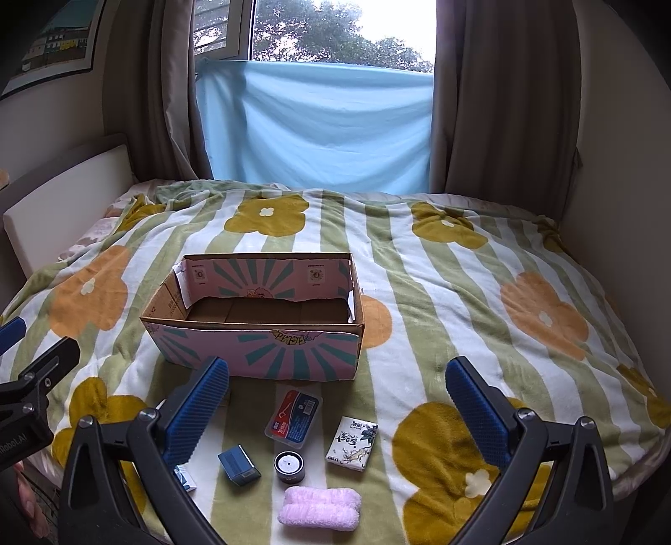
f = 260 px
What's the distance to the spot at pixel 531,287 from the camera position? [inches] 20.0
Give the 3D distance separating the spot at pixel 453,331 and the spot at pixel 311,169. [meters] 0.984
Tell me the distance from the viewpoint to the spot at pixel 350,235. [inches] 26.8
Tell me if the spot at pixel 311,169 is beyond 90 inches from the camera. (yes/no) No
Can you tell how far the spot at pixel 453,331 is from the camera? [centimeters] 40.6
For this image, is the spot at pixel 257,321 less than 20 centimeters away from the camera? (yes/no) No
